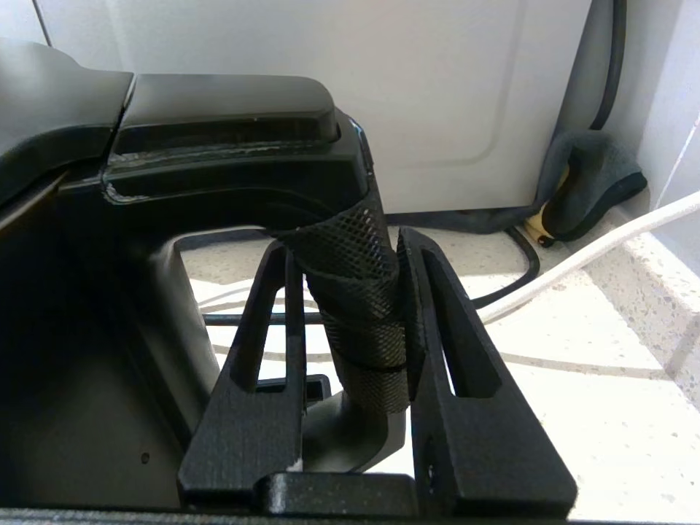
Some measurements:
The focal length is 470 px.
The spot at (284, 26) or the spot at (216, 288): which one is nearer the camera? Tell me briefly.
The spot at (284, 26) is closest.
The spot at (631, 227) or the spot at (273, 185): which one is nearer the camera? Tell me briefly.
The spot at (273, 185) is closest.
The spot at (357, 440) or the spot at (265, 25): which one is nearer the camera? Tell me briefly.
The spot at (357, 440) is closest.
